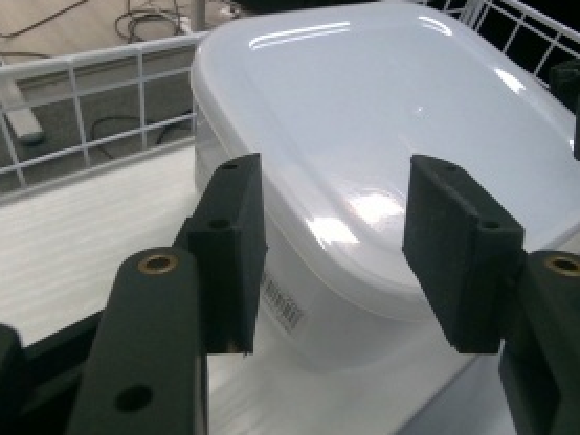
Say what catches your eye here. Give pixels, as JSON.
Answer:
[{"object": "white wire basket", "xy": [19, 80]}]

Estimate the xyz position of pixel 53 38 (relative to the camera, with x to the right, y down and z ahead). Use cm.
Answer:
(-85.3, -64.7, 164.5)

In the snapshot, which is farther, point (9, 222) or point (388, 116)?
point (9, 222)

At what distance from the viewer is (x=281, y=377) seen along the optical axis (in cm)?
33.7

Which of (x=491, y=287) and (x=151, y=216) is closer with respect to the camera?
(x=491, y=287)

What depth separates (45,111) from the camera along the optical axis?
1.48 metres

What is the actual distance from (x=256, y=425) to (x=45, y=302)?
19.0 cm

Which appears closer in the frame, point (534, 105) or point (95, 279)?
point (534, 105)

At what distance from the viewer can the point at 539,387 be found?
2.72 inches

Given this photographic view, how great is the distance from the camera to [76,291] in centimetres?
37.1

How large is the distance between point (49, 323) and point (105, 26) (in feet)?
5.61

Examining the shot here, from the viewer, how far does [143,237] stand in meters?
0.41

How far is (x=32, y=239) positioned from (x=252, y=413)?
0.782ft

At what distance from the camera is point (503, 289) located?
7.9 cm

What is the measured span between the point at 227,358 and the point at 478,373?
0.695 feet

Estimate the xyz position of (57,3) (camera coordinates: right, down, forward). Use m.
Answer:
(-0.921, -0.852, 1.801)

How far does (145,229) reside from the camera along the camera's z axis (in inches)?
16.63

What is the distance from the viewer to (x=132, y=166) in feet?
1.54
